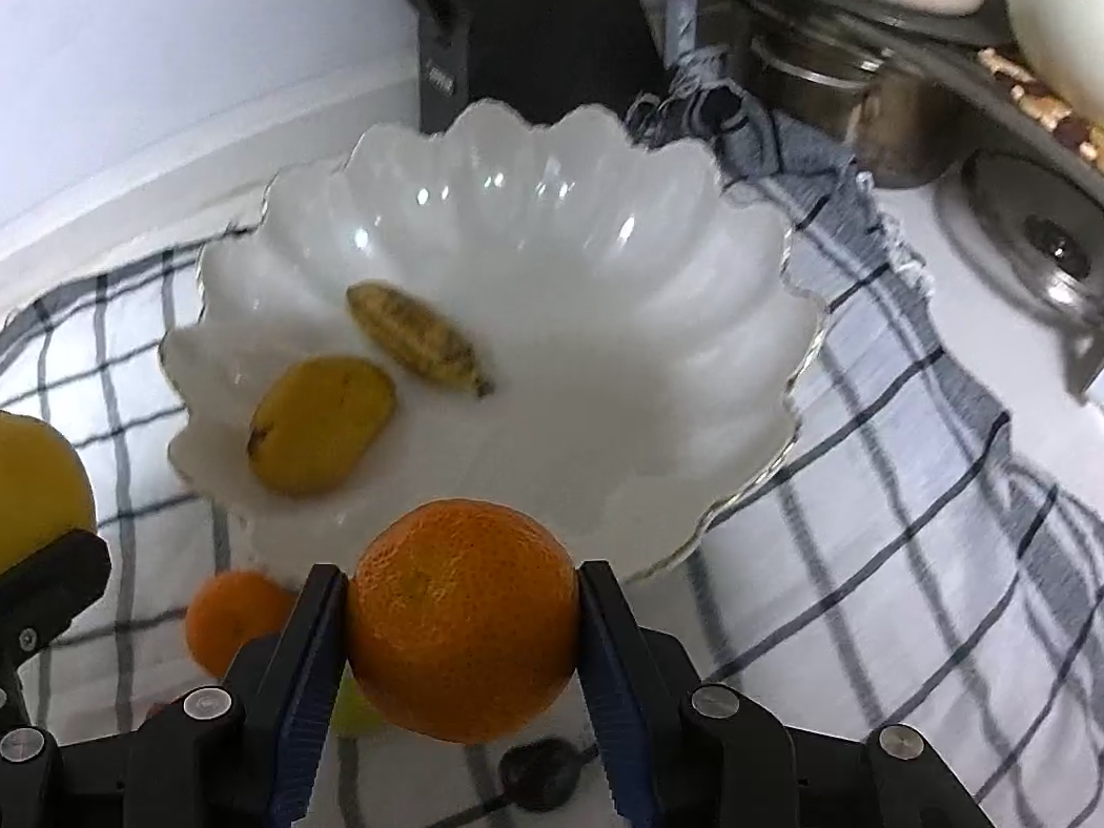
Input: If the robot turns its camera a little to the left, does the checked cloth near (923,529) move toward the middle of the view?
A. no
B. yes
Output: A. no
Input: Which side border of the image, left or right, has less space between it and the checked cloth near (923,529)?
A. right
B. left
Output: A. right
